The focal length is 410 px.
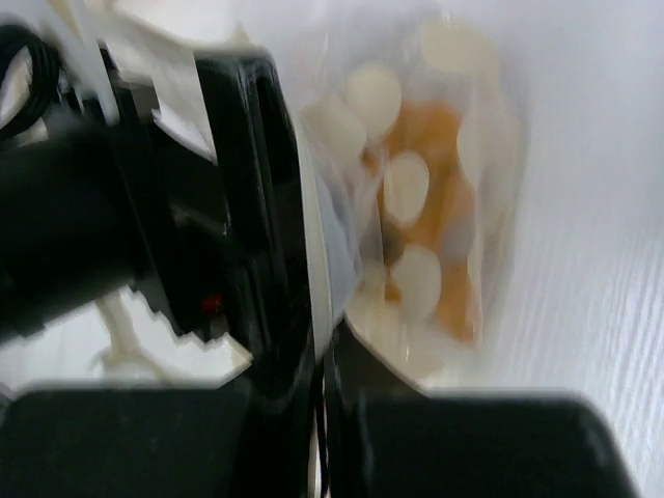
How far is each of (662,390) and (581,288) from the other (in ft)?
0.16

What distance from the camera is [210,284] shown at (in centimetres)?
13.8

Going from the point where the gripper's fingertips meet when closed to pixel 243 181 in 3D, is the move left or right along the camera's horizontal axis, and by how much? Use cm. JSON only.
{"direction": "left", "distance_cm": 2.1}

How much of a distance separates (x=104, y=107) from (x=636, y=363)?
215mm

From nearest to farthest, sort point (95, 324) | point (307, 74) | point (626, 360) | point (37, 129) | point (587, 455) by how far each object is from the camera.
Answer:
1. point (587, 455)
2. point (37, 129)
3. point (626, 360)
4. point (307, 74)
5. point (95, 324)

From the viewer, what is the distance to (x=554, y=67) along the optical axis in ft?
0.60

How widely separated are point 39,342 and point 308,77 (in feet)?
1.19

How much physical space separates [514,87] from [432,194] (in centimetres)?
6.3

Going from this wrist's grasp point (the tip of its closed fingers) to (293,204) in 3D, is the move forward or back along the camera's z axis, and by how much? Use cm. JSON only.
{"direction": "back", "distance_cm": 3.1}

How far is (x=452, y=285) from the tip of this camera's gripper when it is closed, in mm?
76

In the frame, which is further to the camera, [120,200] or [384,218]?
[384,218]

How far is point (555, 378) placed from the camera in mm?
180

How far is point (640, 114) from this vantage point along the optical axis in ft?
0.55

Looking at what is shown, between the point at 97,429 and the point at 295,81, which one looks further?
the point at 295,81

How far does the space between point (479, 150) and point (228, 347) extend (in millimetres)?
198

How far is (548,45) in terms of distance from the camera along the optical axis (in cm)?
18.5

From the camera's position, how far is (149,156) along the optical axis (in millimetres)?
116

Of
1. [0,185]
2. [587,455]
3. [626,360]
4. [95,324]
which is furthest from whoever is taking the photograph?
[95,324]

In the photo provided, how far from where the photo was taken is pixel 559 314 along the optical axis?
0.590ft

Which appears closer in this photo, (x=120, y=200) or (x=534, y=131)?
(x=120, y=200)

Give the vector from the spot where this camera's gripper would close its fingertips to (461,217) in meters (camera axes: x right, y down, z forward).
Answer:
(0.065, -0.037, 0.043)

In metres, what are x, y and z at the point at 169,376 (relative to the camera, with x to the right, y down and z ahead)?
(-0.121, 0.092, 0.302)

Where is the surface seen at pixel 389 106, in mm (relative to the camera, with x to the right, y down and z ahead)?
(29, -75, 207)

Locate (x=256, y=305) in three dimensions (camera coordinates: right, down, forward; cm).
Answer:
(-2.4, 1.7, 12.9)

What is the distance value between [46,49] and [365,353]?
0.427 feet

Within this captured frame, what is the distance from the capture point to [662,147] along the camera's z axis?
0.538ft

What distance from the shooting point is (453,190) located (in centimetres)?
19.2
